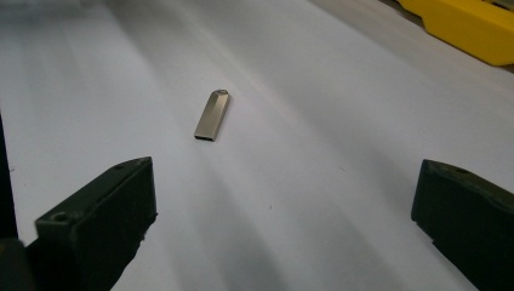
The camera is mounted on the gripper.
Would you mind estimating how wide the stick is? Report lengths in meters. Tell me briefly.
Something like 0.014 metres.
What's the camera depth reading for the stick? Report lengths in meters. Tell me briefly.
Close to 0.165 metres.
